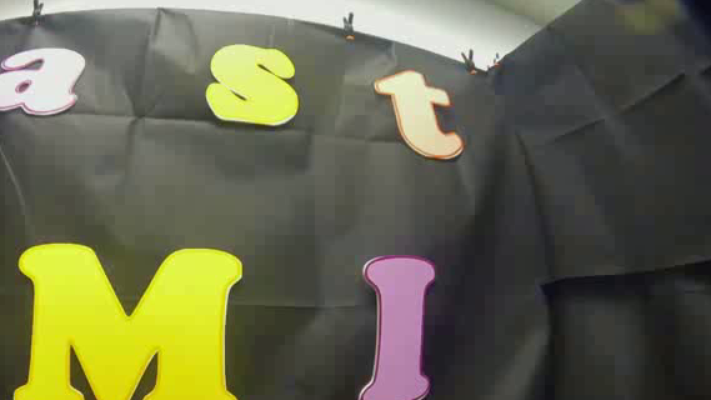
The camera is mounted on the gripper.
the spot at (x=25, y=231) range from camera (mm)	471
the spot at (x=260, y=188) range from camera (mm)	705
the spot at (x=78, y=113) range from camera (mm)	626
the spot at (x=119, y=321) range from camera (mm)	470
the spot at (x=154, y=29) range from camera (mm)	812
